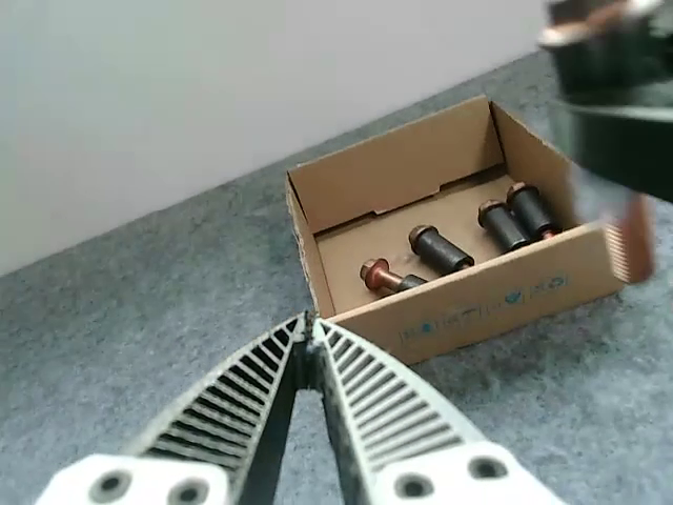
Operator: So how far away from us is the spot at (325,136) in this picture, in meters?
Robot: about 0.470 meters
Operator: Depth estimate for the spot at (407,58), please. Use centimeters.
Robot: about 44.7 centimeters
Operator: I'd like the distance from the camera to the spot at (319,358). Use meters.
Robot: about 0.117 meters
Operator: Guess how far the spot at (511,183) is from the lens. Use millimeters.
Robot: about 334 millimeters
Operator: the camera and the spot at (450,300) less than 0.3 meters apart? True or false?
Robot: true
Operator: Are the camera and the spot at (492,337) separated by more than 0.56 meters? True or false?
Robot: false
